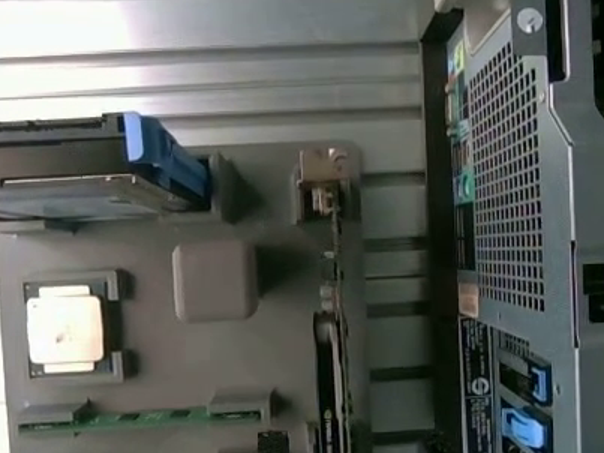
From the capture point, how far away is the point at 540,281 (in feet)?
0.719

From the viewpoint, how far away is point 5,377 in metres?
0.351

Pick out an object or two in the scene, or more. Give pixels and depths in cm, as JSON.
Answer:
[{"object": "gpu", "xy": [330, 390], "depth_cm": 27.6}, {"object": "tray", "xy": [150, 353], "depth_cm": 35.2}]

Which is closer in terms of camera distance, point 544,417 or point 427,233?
point 544,417

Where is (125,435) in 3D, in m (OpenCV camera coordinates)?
(-0.106, 0.125, 0.349)

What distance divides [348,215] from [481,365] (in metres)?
0.119

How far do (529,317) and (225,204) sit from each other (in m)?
0.173

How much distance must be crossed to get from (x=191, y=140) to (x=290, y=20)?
94 millimetres

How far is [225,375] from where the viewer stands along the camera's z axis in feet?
1.155

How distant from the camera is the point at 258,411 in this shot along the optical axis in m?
0.330

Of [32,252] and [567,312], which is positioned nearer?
[567,312]

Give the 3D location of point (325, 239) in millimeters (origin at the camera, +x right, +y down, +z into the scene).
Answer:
(15, 8, 356)

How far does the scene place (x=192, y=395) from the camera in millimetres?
351

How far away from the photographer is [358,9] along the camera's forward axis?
367mm

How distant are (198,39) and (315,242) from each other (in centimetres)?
14.2

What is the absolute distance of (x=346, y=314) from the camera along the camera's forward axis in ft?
1.157

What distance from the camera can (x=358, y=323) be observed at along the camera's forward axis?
354 mm

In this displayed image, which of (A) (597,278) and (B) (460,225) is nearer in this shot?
(A) (597,278)
